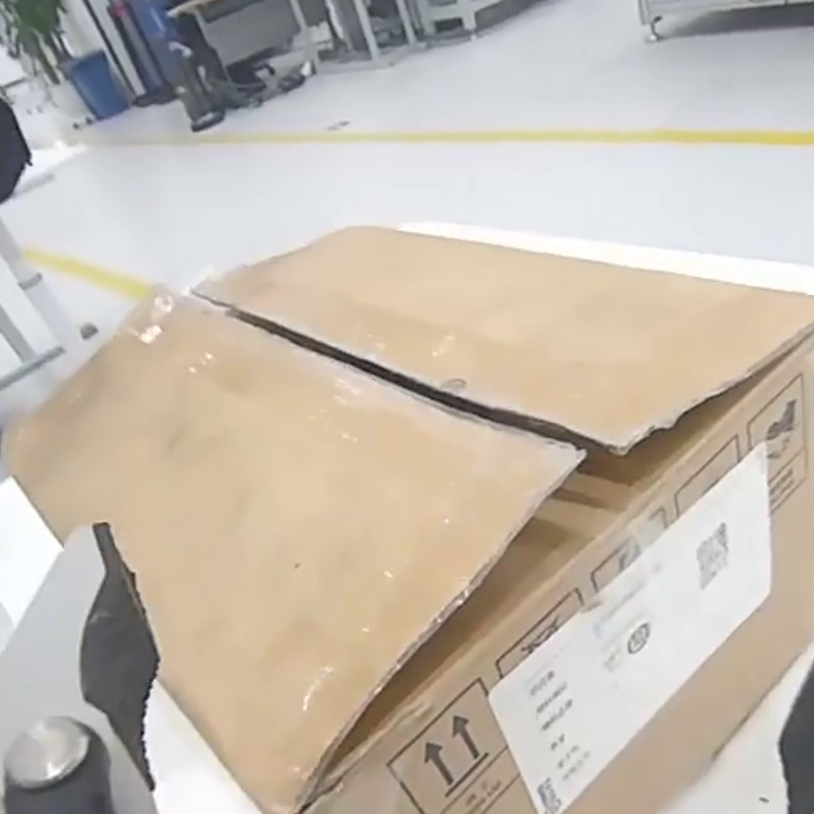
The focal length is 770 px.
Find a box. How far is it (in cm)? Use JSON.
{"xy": [471, 534], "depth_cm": 20.5}
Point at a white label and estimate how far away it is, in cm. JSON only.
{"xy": [585, 693], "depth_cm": 24.3}
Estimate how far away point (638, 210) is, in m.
2.199
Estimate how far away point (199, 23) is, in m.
4.719
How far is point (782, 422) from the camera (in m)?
0.262
